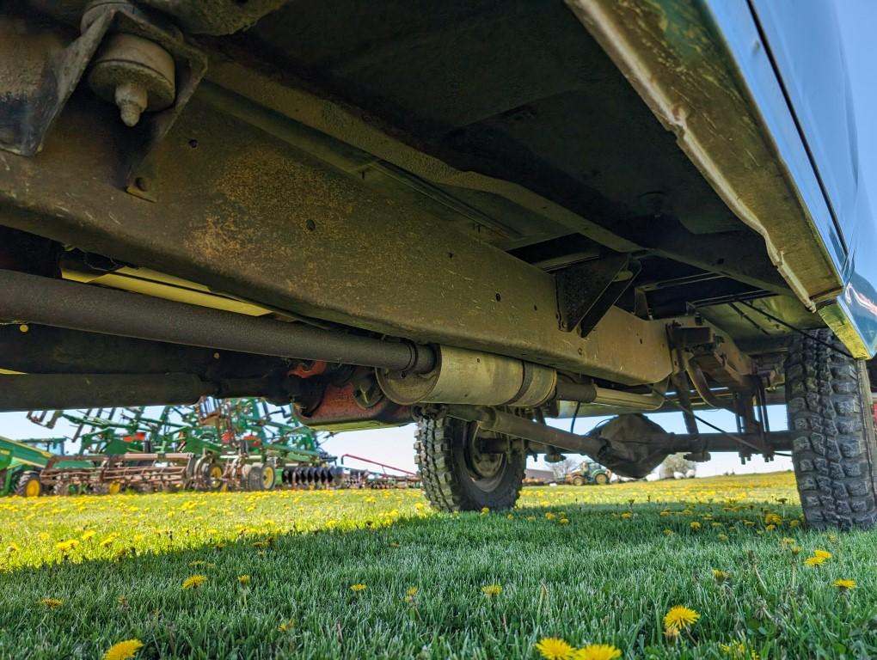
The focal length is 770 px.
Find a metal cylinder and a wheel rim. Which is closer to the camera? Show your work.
Metal cylinder: pixel (473, 381), depth: about 209.9 cm
Wheel rim: pixel (481, 462), depth: about 348.9 cm
Compare the depths: 209.9 < 348.9
Closer: metal cylinder
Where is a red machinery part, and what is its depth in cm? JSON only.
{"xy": [352, 412], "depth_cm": 250.9}
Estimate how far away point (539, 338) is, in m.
2.03
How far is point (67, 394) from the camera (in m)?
1.83
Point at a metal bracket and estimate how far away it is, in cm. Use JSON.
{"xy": [592, 290], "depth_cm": 207.6}
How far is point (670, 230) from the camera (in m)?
1.96
